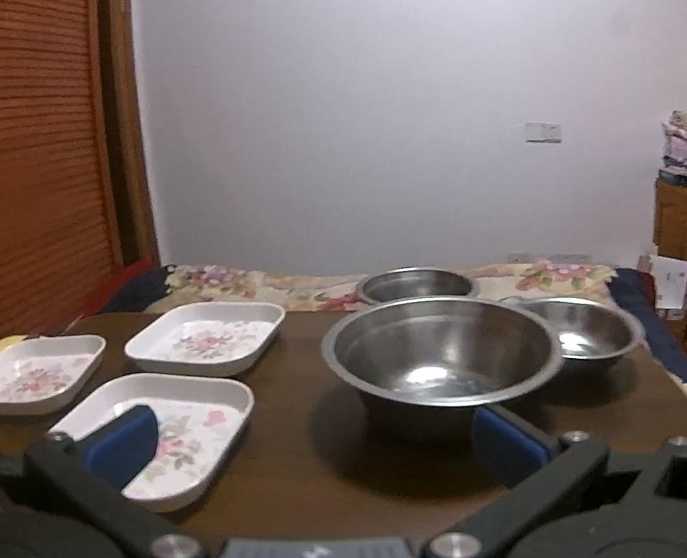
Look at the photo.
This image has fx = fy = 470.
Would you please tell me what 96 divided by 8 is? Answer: It is 12.
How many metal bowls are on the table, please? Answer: There are three metal bowls on the table.
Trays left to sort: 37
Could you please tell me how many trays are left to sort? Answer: 37 trays
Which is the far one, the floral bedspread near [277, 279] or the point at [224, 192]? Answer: the point at [224, 192]
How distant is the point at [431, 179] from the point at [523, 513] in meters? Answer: 2.18 m
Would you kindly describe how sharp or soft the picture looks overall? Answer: The picture looks somewhat soft and a little grainy, though the main objects are still clear.
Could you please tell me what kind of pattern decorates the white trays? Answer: The white trays are decorated with a pink floral pattern.
